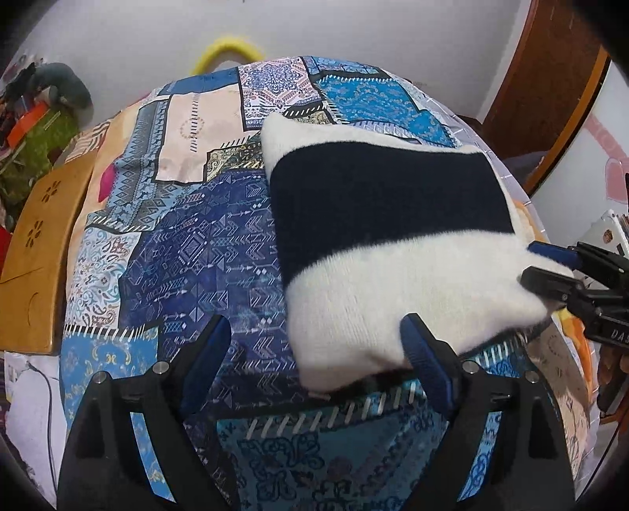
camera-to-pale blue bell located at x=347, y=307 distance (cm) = Can't see any pale blue bell.
